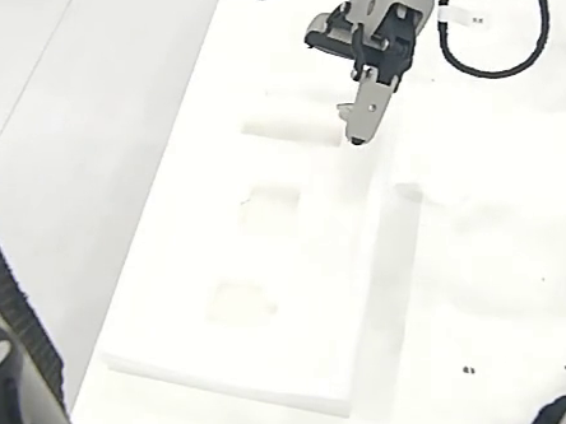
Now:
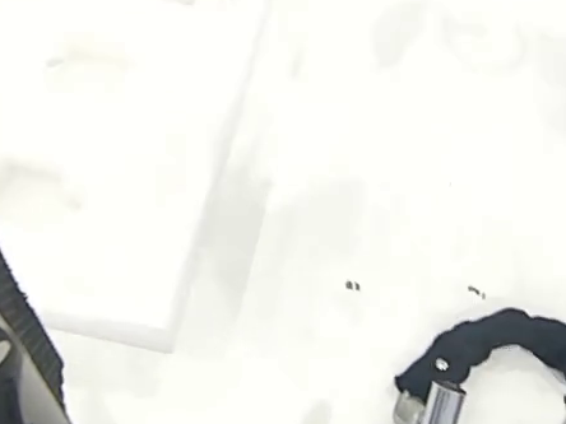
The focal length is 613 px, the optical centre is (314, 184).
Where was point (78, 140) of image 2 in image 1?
[254, 267]
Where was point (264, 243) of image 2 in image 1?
[397, 336]
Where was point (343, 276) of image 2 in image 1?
[463, 362]
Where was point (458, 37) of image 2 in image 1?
[541, 147]
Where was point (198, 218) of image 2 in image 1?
[348, 323]
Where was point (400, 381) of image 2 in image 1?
out of view
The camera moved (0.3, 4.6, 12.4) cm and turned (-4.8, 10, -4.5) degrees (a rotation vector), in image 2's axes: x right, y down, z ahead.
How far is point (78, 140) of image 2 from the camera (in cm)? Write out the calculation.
In image 1: (254, 267)
Lens distortion: small
Without the rotation = (254, 267) rotated by (4.8, -10, 4.5) degrees = (139, 208)
Shift in y = 208 − 140 = 68 px
Pixels from centre = 208 − 184 = 24 px
Depth = (focal length × move down − pixels from centre × move ahead) / shift = (613 × 4.6 − 24 × 12.4) / 68 = (2819.8 − 297.6) / 68 = 2522.2 / 68 = 37.1 cm
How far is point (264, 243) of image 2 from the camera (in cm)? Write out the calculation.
In image 1: (397, 336)
Lens distortion: small
Without the rotation = (397, 336) rotated by (4.8, -10, 4.5) degrees = (279, 283)
Shift in y = 283 − 243 = 40 px
Pixels from centre = 283 − 184 = 99 px
Depth = (focal length × move down − pixels from centre × move ahead) / shift = (613 × 4.6 − 99 × 12.4) / 40 = (2819.8 − 1227.6) / 40 = 1592.2 / 40 = 39.8 cm
